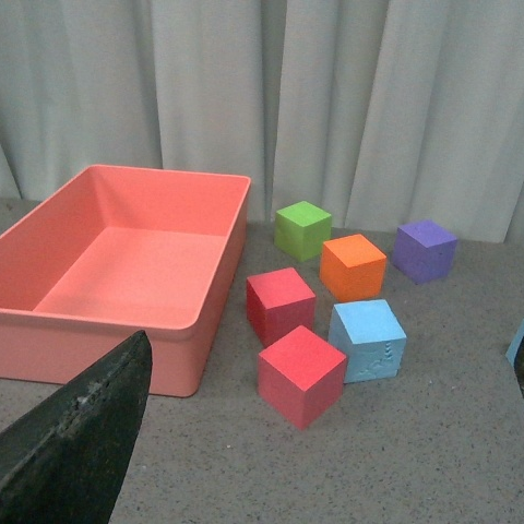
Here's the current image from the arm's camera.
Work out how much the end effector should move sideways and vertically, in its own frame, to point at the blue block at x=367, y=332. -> 6.9cm right, 20.2cm down
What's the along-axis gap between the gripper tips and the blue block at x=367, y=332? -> 26.6cm
